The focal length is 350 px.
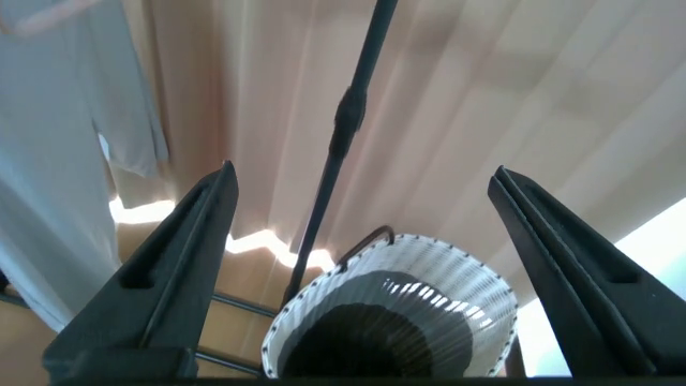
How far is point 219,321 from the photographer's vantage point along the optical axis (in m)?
0.95

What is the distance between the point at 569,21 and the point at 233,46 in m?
0.62

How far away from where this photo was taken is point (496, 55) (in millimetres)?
648

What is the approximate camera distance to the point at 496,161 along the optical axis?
2.661 ft

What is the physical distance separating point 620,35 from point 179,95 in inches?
34.69

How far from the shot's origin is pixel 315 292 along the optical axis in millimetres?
649

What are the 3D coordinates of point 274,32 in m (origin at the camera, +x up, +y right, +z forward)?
(0.316, -0.129, 0.665)

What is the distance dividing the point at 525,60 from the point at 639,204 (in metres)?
0.46

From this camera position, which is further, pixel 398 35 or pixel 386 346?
pixel 386 346

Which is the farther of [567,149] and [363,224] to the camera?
[363,224]

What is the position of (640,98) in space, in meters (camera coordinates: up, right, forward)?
(0.193, 0.581, 0.670)

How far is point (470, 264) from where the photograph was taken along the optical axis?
80.6cm

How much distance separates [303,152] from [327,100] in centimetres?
16.6

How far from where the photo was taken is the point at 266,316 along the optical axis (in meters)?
0.98

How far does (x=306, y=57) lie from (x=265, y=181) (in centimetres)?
38.4

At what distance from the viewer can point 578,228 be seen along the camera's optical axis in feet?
0.38

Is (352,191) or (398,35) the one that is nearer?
(398,35)

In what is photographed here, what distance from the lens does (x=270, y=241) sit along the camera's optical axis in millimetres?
1147

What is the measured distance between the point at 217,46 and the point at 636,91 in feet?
2.71

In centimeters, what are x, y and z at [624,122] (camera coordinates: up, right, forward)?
(15.3, 58.1, 70.8)

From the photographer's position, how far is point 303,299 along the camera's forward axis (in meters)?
0.60
